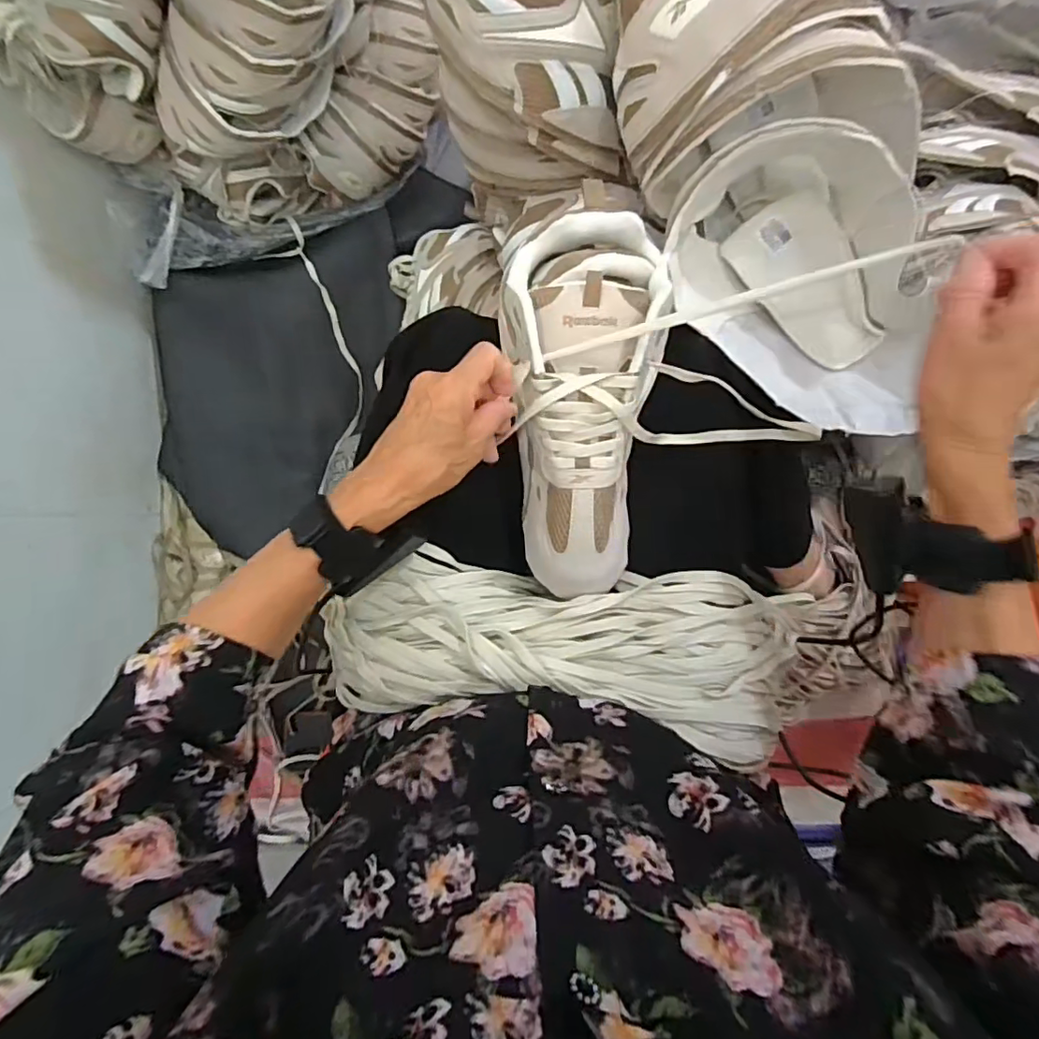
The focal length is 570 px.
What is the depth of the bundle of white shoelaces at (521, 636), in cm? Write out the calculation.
Edge pixels: (321, 613), (838, 672)
Real span ~ 39.5 cm
Span in the image = sqrt((838 - 321)**2 + (672 - 613)**2) = 520 px
Distance = focal length * real span / span in the image = 570 * 39.5 / 520 = 43.3 cm
